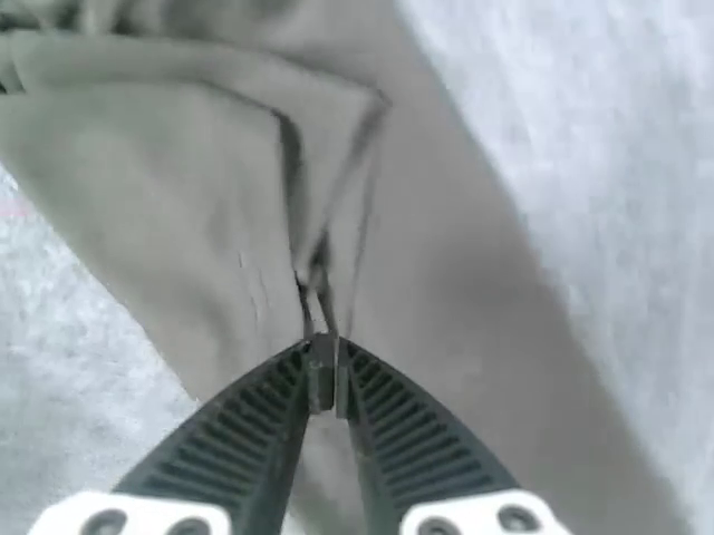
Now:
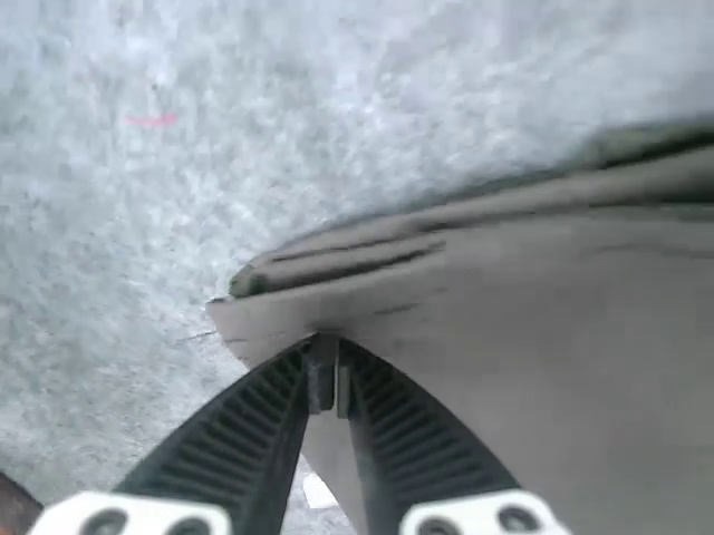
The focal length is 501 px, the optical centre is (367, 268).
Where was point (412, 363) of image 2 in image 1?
hidden
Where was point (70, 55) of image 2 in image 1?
out of view
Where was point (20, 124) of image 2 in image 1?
out of view
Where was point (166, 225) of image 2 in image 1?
[37, 295]
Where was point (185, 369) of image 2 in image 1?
[73, 430]
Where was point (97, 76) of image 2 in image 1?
out of view
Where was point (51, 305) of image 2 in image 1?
out of view
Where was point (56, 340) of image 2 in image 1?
out of view
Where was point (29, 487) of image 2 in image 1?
out of view
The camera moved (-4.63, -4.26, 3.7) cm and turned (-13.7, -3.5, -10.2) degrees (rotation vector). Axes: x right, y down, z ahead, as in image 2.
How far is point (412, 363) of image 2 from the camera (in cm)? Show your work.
In image 1: hidden, so can't triangulate
Estimated depth ≈ 16.2 cm
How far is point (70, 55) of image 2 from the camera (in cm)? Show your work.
In image 1: out of view, so can't triangulate
Estimated depth ≈ 12.4 cm
